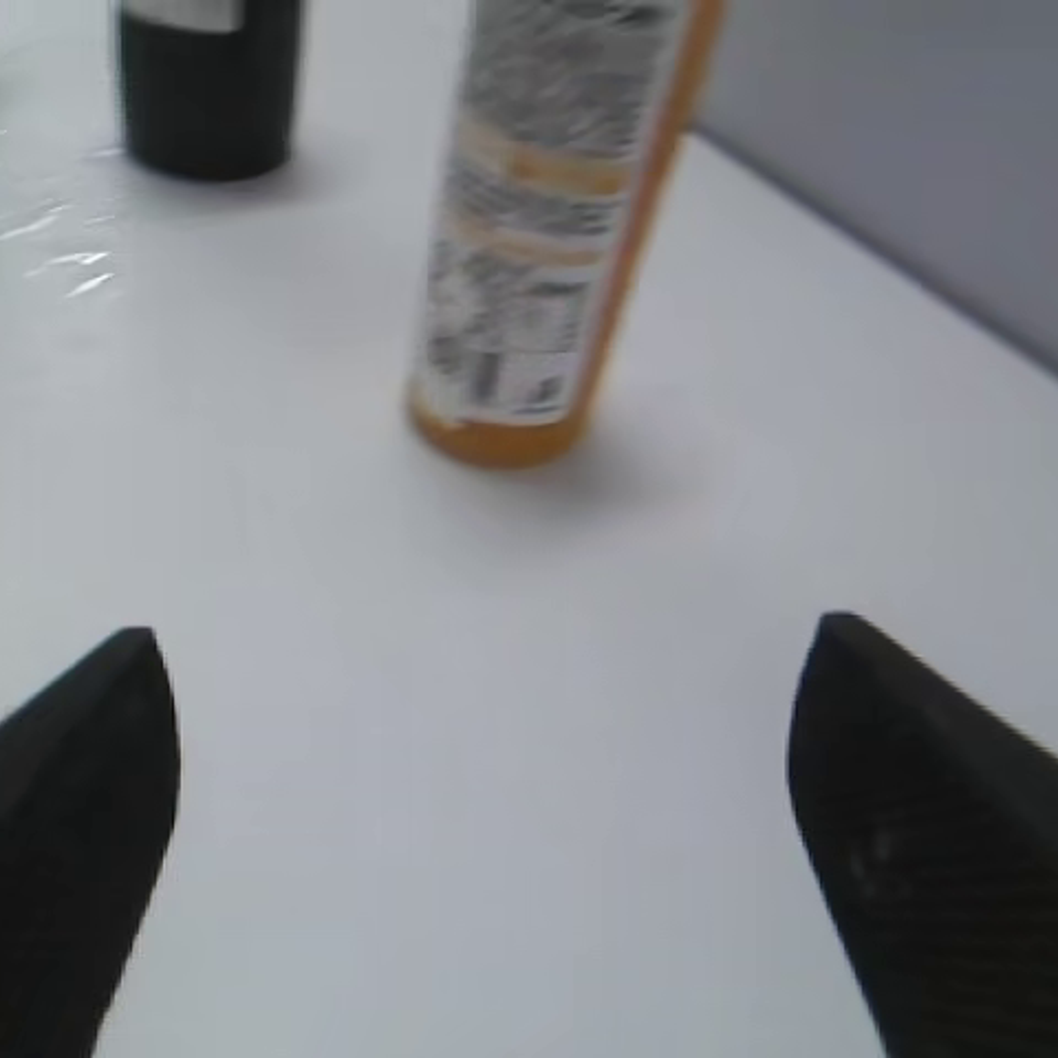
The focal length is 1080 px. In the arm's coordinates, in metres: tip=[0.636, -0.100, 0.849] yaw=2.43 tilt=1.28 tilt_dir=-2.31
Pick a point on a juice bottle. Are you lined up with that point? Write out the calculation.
Juice bottle: pixel (578, 89)
Going straight down, the gripper lands at: (440, 1033)
Error right in the picture ≈ 0.018 m
Error up in the picture ≈ 0.140 m
Picture right, in the arm's axes = (cos(yaw), sin(yaw)) = (cos(2.43), sin(2.43)) = (-0.757, 0.653)
Picture up, in the arm's axes = (-sin(yaw), cos(yaw)) = (-0.653, -0.757)
Move = error right × picture right + error up × picture up = 0.018 × (-0.757, 0.653) + 0.140 × (-0.653, -0.757) = (-0.105, -0.094) m
Target = tip + move = (0.636, -0.100) + (-0.105, -0.094) = (0.531, -0.194) m
Length of the move = √((-0.105)² + (-0.094)²) = 0.141 m
Lined up (within 0.02 m)? 0.141 ≥ 0.02, so no
